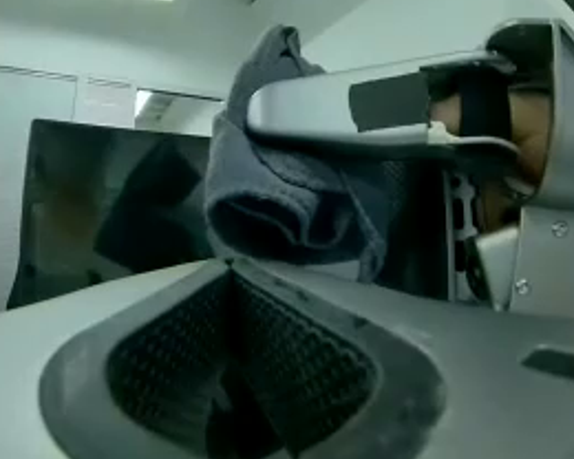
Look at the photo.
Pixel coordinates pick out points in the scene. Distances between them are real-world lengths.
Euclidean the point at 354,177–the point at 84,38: 3.14 m
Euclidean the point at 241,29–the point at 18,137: 2.58 m
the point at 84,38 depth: 2.21 m
